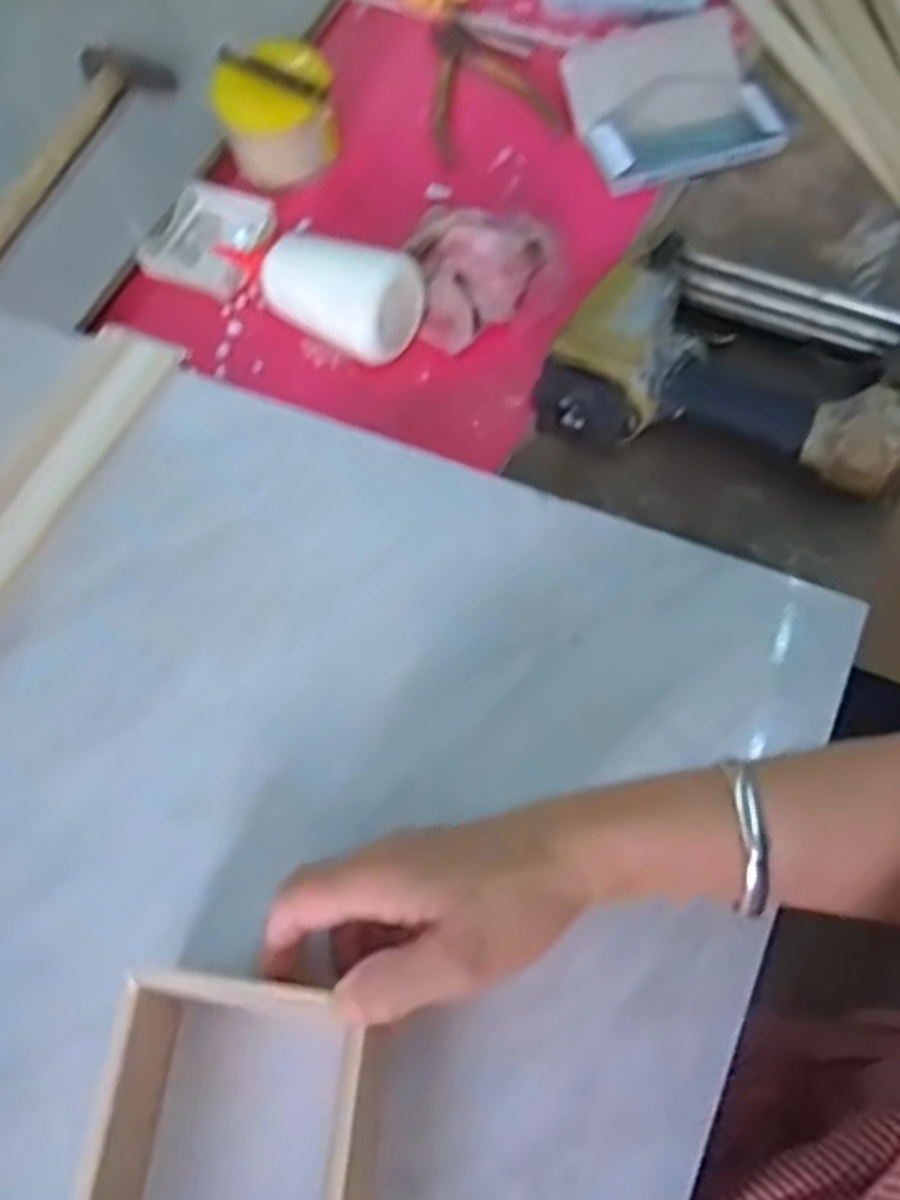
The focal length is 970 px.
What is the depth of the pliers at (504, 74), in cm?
72.3
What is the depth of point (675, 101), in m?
0.667
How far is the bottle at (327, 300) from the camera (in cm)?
61.7
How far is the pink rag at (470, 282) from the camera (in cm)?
61.4
